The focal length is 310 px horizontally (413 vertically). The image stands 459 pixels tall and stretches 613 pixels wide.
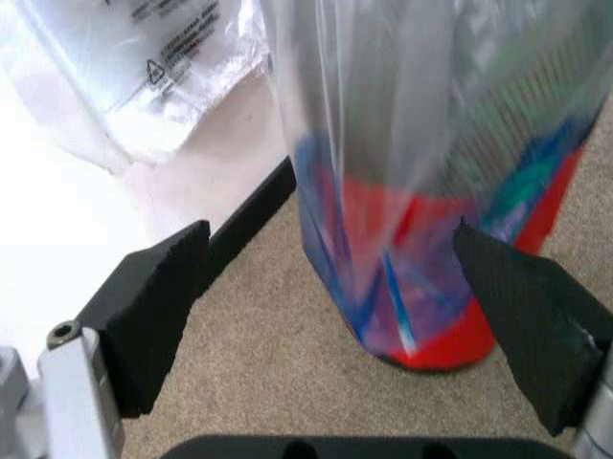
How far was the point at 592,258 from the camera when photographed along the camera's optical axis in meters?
0.356

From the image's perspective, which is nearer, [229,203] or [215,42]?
[215,42]

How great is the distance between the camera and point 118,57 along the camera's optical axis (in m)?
0.278

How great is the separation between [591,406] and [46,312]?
18.52 inches

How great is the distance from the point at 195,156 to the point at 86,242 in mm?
152

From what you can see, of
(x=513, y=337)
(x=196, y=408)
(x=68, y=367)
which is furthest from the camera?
(x=196, y=408)

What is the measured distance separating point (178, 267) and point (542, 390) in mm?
109

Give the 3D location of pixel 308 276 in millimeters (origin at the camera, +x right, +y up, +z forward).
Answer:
(5, -49, 454)

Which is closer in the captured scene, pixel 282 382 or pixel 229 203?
pixel 282 382

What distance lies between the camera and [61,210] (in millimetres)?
344

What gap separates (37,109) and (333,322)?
1.099 feet

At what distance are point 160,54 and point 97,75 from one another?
0.206 ft

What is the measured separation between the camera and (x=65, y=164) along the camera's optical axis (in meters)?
0.336

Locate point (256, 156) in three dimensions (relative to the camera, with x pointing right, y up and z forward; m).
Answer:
(-0.077, 0.090, 0.492)

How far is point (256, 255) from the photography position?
504 millimetres

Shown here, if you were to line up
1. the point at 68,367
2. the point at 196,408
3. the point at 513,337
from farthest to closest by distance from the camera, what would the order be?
1. the point at 196,408
2. the point at 513,337
3. the point at 68,367

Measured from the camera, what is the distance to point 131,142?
0.949 ft

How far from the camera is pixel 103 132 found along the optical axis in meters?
0.274

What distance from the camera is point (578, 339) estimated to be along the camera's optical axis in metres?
0.072

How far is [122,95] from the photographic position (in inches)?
11.14

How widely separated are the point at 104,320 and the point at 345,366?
330mm

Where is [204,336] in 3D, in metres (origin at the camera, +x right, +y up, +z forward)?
(-0.146, -0.113, 0.452)
